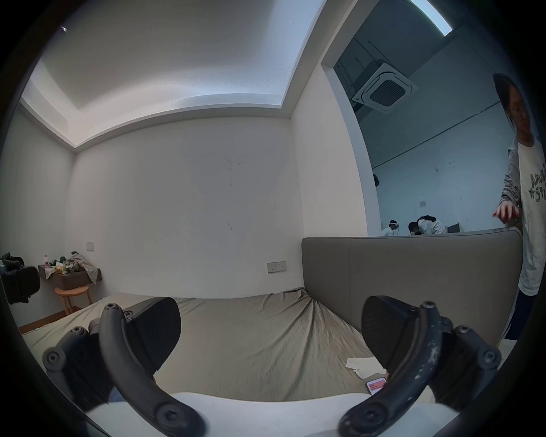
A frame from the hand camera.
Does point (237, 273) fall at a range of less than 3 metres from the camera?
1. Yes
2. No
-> 1
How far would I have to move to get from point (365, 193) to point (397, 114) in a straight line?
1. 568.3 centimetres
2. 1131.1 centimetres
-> 1
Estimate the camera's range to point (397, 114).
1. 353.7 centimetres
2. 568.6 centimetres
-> 1
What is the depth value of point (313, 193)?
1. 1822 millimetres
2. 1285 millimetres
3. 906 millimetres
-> 2
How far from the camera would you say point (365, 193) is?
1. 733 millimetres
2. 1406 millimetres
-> 1
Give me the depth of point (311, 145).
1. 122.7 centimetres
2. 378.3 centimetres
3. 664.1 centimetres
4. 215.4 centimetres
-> 1
